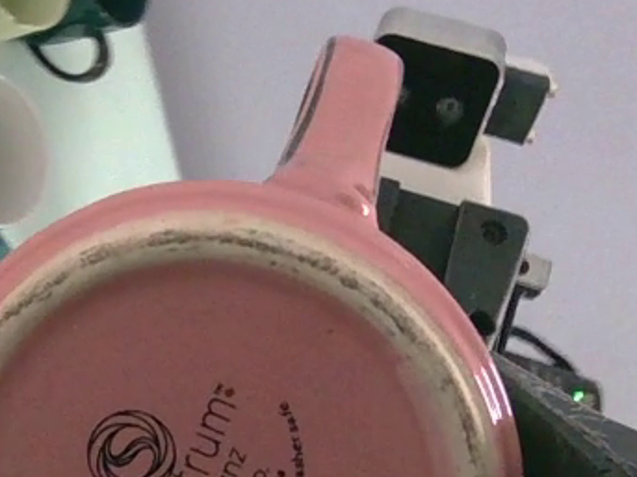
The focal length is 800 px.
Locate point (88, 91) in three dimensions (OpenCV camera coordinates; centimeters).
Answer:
(-19.0, -12.0, 64.4)

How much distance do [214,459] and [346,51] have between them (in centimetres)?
9.8

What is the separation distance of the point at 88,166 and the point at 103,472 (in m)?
0.56

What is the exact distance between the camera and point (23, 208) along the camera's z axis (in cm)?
42.2

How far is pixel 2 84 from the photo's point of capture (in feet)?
1.35

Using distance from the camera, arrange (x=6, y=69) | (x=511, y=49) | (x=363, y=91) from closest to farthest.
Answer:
1. (x=363, y=91)
2. (x=6, y=69)
3. (x=511, y=49)

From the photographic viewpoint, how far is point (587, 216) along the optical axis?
0.71 meters

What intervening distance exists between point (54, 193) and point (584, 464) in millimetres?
553

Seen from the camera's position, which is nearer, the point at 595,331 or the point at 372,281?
the point at 372,281

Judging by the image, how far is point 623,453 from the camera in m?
0.10

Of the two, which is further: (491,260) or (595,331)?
(595,331)

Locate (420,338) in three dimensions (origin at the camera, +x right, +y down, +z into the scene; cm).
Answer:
(1.3, 1.3, 10.2)

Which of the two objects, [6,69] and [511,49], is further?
[511,49]

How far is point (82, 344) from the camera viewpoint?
9.8cm

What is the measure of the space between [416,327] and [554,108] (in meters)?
0.63

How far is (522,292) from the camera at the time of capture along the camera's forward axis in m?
0.26

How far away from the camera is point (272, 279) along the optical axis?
0.10 meters

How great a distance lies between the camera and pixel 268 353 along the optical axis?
0.331 feet

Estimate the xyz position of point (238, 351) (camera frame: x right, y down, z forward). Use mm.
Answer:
(-10, 14, 101)

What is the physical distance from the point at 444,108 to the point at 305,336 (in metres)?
0.18

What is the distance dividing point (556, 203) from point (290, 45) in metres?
0.27

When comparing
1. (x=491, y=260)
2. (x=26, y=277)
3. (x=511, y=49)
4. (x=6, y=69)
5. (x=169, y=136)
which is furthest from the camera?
(x=169, y=136)

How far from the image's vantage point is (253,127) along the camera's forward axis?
0.78 m
